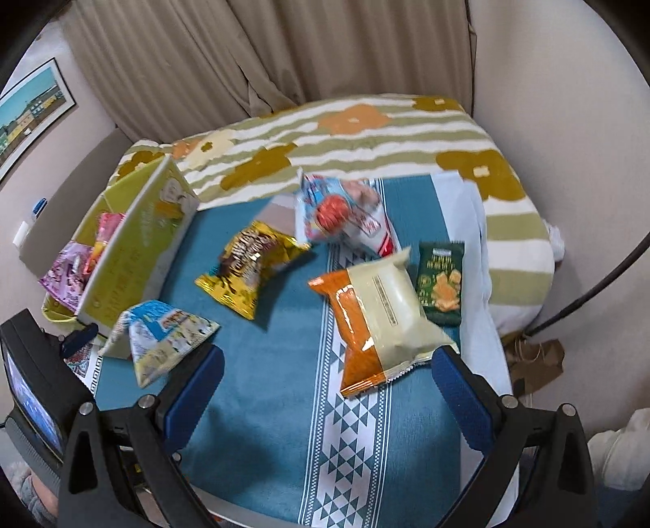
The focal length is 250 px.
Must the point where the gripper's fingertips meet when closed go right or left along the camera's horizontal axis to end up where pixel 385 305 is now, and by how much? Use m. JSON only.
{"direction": "right", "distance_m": 0.045}

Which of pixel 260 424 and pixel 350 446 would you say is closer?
pixel 350 446

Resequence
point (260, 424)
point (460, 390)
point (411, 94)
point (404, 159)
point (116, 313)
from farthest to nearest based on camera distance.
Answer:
point (411, 94) → point (404, 159) → point (116, 313) → point (260, 424) → point (460, 390)

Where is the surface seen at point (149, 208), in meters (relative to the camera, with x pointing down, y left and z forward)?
(-0.099, 0.252, 0.282)

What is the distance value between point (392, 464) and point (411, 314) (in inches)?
5.11

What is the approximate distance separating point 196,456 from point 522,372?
799 millimetres

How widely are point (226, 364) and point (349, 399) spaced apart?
13.6 centimetres

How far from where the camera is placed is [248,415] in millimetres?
209

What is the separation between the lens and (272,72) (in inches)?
36.10

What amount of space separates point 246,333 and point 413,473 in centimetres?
21.7

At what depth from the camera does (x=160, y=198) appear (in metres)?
0.302

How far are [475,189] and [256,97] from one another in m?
1.283

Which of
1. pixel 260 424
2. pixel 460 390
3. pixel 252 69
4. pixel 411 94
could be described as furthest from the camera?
pixel 411 94

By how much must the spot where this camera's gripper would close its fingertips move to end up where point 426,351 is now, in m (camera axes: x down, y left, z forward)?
(0.023, -0.080, 0.055)

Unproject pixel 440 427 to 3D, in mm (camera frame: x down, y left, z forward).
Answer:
(126, -97, 166)

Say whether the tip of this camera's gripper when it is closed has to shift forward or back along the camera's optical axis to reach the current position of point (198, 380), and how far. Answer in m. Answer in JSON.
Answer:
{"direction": "back", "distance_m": 0.049}

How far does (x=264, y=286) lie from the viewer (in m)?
0.284

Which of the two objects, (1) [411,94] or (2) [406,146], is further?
(1) [411,94]

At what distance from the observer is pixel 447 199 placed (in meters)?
0.289

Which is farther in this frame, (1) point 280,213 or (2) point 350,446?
(1) point 280,213

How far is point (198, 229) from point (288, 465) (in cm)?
36.9

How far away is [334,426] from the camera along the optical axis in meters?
0.190

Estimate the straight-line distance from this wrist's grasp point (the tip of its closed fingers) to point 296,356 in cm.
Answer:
11.5

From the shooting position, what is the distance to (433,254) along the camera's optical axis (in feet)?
0.812

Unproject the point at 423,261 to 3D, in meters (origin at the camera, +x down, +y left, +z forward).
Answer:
(-0.017, -0.103, 0.249)

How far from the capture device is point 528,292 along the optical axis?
392 millimetres

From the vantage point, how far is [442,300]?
0.217 m
